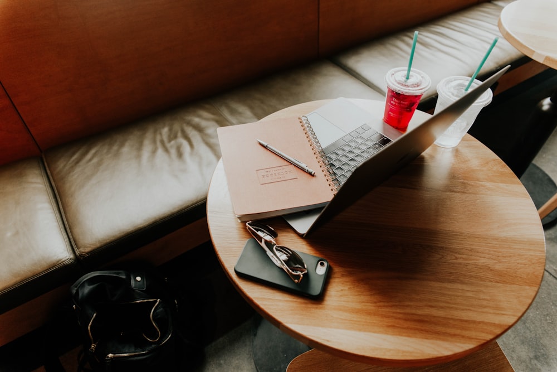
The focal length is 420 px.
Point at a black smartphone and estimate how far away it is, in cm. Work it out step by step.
Pixel: (278, 276)
Edges: (238, 260), (324, 281)
Size in pixels = sqrt((324 - 238)^2 + (281 - 260)^2) = 89 px
Real size: about 12.9 cm
Distance = focal length * real size / size in pixels = 420 * 12.9 / 89 = 60.9 cm
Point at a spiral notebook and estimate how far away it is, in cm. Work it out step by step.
Pixel: (272, 171)
Edges: (220, 145), (336, 191)
Size in pixels = sqrt((336 - 220)^2 + (191 - 145)^2) = 125 px
Real size: about 20.8 cm
Distance = focal length * real size / size in pixels = 420 * 20.8 / 125 = 69.9 cm
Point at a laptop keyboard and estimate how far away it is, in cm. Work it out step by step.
Pixel: (353, 150)
Edges: (331, 167), (379, 132)
Size in pixels = sqrt((379 - 331)^2 + (167 - 132)^2) = 59 px
Real size: about 10.5 cm
Distance = focal length * real size / size in pixels = 420 * 10.5 / 59 = 74.7 cm
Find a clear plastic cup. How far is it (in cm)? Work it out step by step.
Pixel: (467, 118)
Edges: (451, 146), (464, 76)
Size in pixels = sqrt((464 - 451)^2 + (146 - 76)^2) = 71 px
Real size: about 13.1 cm
Distance = focal length * real size / size in pixels = 420 * 13.1 / 71 = 77.5 cm
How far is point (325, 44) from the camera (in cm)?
137.1
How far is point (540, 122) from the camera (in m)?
1.06
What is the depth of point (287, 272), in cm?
60.6
